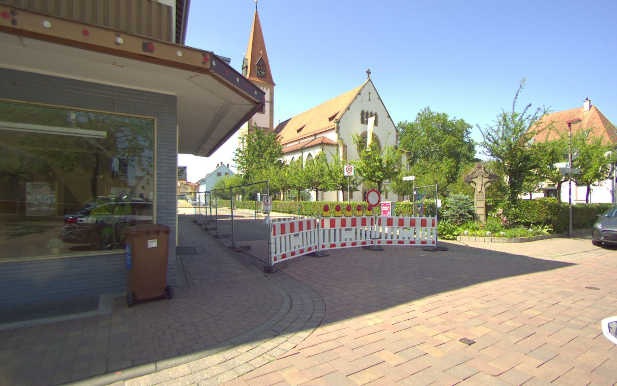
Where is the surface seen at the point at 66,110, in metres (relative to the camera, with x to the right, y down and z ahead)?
(-3.67, -1.23, 4.75)

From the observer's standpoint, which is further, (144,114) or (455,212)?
(455,212)

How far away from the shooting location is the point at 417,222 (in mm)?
10490

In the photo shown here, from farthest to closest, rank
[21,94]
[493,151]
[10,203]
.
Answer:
1. [493,151]
2. [10,203]
3. [21,94]

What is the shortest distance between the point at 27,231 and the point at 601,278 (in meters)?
12.7

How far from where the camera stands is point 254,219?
74.9ft

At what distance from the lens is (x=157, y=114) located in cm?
516

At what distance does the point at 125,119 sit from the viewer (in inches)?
206

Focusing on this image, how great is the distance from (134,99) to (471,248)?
9.97 meters

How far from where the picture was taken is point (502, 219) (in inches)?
524

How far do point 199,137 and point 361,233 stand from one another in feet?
28.1

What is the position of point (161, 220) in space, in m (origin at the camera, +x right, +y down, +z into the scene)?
(-2.48, 0.39, 5.26)

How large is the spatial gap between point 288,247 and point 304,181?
17350 mm

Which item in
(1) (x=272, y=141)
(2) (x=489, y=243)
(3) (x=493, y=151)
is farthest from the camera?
(1) (x=272, y=141)

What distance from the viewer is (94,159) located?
49.4ft

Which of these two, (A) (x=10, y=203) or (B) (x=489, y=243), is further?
(B) (x=489, y=243)

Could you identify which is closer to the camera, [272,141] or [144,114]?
[144,114]

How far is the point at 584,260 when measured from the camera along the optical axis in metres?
8.18

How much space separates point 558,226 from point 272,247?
12.9 metres

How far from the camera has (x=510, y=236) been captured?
11.6 metres

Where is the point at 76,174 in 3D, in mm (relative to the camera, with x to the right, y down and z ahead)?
(-13455, -1163, 18125)

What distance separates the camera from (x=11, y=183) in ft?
27.1

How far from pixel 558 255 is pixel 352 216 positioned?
19.3 feet
